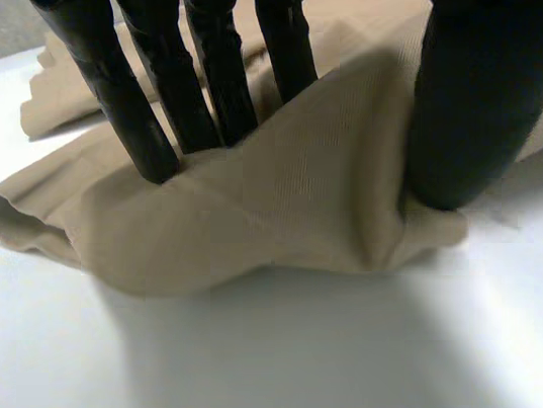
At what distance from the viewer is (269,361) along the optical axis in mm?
204

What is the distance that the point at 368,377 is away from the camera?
18.9 centimetres

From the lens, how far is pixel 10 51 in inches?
24.87

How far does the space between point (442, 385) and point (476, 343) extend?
0.03 m

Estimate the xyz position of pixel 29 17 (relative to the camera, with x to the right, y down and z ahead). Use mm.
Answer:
(-381, -294, 620)

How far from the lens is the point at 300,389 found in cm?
19.2

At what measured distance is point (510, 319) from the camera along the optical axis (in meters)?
0.19

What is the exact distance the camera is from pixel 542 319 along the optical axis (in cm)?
19.1

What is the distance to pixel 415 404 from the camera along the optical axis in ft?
0.58

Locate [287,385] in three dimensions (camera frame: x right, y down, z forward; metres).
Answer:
(0.008, 0.088, 0.194)

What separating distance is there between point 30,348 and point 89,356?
0.04 meters

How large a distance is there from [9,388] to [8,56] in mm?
598

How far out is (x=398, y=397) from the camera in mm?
181

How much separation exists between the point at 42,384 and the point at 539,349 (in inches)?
10.13

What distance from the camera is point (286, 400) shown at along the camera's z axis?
0.622ft

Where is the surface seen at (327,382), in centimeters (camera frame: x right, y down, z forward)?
(2.7, 8.6, 19.2)
